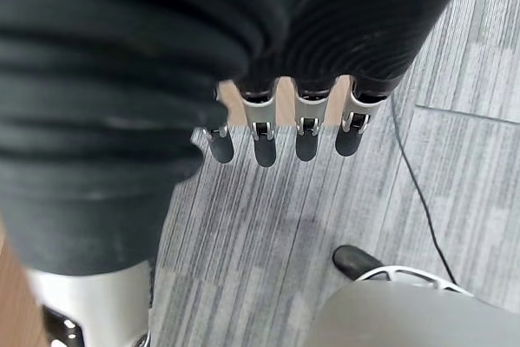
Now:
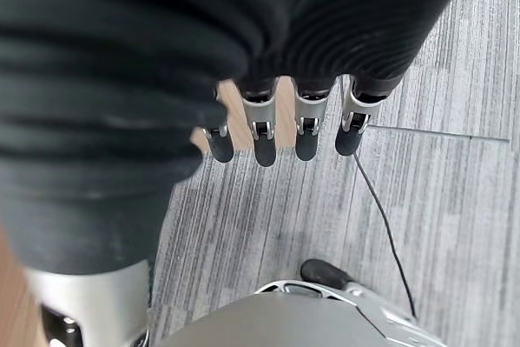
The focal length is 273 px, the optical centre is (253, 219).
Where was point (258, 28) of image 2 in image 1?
on the gripper
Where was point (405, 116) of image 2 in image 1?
[461, 99]
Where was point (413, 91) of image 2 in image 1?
[472, 72]
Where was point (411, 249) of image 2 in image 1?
[452, 242]
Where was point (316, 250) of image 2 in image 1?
[351, 235]
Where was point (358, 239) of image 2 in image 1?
[396, 228]
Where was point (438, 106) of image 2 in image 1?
[499, 90]
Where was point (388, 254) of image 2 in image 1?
[427, 245]
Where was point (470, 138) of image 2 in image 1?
out of view
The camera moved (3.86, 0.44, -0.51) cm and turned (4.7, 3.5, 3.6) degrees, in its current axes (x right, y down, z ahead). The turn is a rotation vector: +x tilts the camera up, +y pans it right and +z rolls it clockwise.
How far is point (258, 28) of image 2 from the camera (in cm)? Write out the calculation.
In image 1: it moves with the camera, so can't triangulate
Depth by eye ≈ 4.9 cm
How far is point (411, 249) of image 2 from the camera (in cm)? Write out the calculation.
In image 1: (452, 242)
Lens distortion: small
Without the rotation = (452, 242) rotated by (-4.7, -3.5, -3.6) degrees = (431, 252)
Disparity in x = 431 − 411 = 20 px
Pixels from centre = 431 − 253 = 178 px
Depth = (focal length × move right − pixels from centre × move ahead) ÷ disparity = (273 × 3.86 − 178 × (-0.51)) ÷ 20 = (1053.78 − (-90.78)) ÷ 20 = 1144.56 ÷ 20 = 57.2 cm
